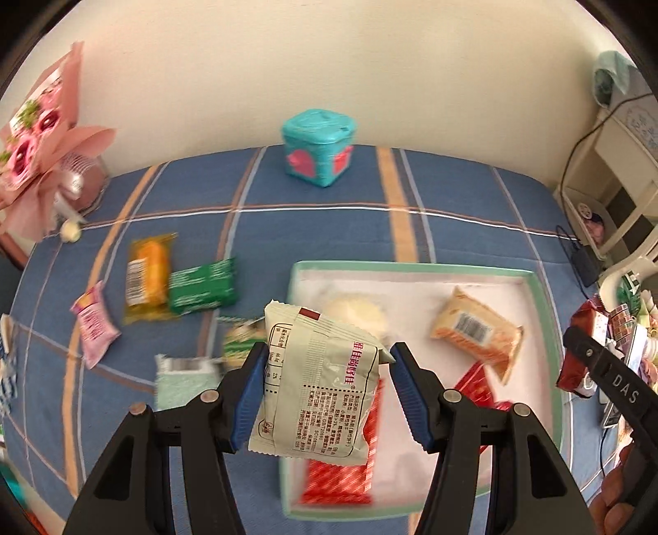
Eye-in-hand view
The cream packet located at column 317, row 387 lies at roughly 0.100 m from the camera.
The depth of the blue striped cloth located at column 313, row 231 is 0.289 m.
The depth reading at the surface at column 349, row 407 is 0.101 m.
